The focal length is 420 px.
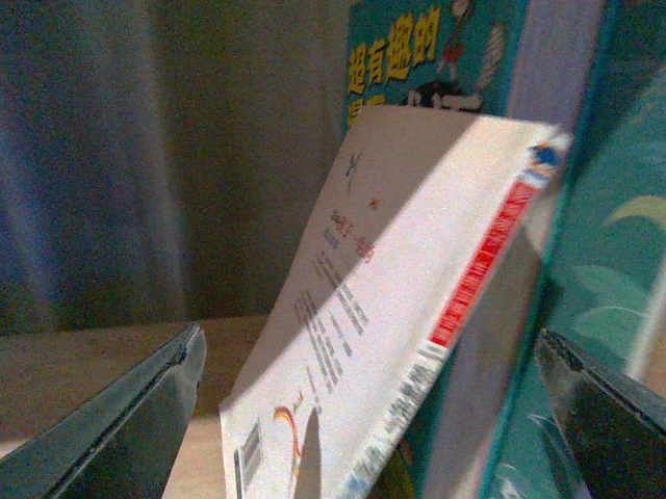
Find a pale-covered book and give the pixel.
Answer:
[396, 259]

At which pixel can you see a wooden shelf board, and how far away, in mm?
(95, 359), 339 mm

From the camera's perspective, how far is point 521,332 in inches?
6.50

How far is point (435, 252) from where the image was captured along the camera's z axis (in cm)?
11.3

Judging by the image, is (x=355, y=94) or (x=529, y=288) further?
(x=355, y=94)

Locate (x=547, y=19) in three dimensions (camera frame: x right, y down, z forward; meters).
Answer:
(0.063, -0.069, 0.120)

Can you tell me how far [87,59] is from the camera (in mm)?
362

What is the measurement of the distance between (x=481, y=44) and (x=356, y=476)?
138 millimetres

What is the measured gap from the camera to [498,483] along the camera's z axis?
192 mm

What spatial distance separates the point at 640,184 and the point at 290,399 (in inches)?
5.88

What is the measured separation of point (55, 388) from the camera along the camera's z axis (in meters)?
0.30

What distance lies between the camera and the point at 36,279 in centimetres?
42.0

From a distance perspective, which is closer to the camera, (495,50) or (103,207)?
(495,50)

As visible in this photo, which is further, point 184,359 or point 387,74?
point 387,74

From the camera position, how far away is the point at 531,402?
0.17 metres

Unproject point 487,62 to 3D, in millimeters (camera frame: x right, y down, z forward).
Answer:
(49, -61, 130)

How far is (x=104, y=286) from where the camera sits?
0.44m

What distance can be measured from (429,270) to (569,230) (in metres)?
0.07

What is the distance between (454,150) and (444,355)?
0.06 metres
